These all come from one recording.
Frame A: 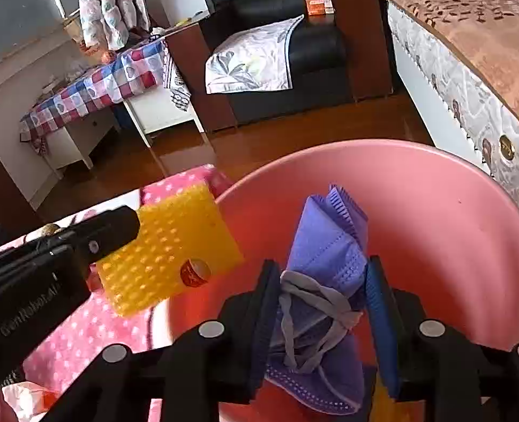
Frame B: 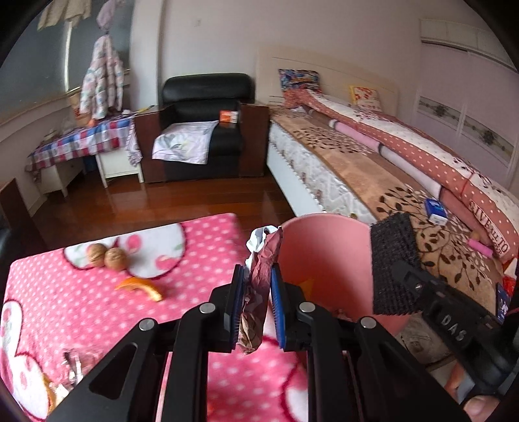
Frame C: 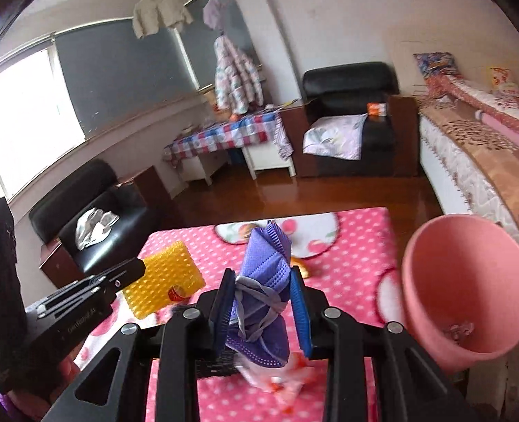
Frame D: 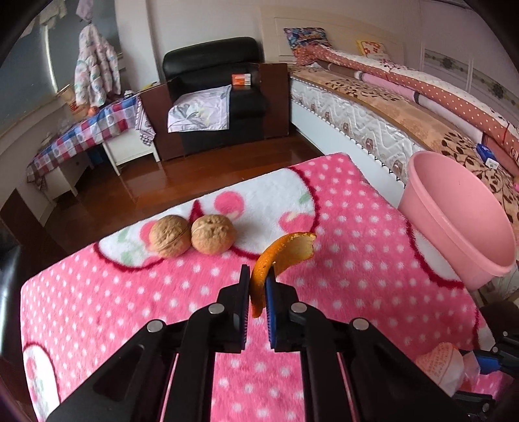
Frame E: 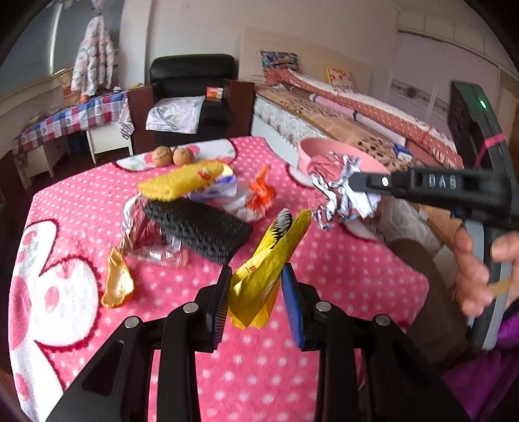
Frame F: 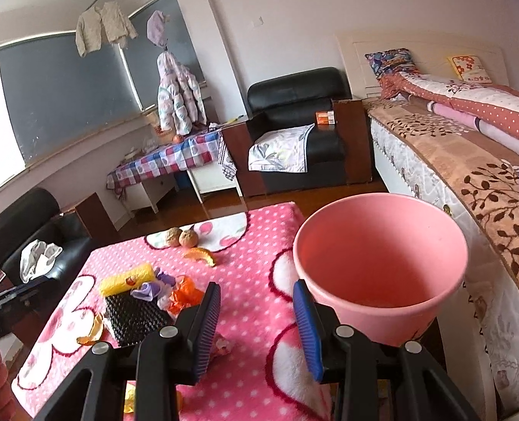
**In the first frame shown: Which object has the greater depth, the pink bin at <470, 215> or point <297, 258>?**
pink bin at <470, 215>

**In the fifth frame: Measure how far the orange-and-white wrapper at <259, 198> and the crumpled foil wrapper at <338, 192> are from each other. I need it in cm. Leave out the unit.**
8.5

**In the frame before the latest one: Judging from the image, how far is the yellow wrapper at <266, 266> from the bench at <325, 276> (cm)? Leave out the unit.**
11.6

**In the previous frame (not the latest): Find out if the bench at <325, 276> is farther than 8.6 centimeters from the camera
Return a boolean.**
true

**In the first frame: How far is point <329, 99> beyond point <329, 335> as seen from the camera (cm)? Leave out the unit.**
121.5

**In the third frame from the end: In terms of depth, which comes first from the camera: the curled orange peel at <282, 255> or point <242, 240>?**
curled orange peel at <282, 255>

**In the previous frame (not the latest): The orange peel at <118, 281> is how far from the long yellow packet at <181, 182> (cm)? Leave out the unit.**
11.8

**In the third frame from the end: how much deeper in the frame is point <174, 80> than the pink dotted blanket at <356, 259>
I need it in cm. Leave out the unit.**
85.6

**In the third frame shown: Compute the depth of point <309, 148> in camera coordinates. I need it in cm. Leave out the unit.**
134.6

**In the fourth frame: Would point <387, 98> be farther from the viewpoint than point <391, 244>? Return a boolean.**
true

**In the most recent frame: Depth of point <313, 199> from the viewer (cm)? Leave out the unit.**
144.4

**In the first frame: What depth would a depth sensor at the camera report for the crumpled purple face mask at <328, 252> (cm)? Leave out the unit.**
12.5

